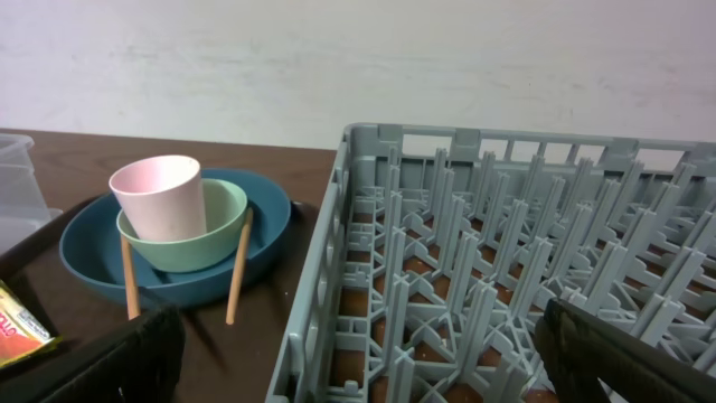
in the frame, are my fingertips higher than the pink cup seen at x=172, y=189 no
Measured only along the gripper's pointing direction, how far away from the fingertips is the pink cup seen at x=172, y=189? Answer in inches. 8.1 inches
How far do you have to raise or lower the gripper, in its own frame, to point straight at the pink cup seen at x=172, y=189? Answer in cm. down by 4.6 centimetres
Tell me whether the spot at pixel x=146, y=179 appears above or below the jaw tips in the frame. above
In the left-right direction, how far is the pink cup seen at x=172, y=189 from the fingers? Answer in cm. left by 15.3 centimetres
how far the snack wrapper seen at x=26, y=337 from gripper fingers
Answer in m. 0.313 metres
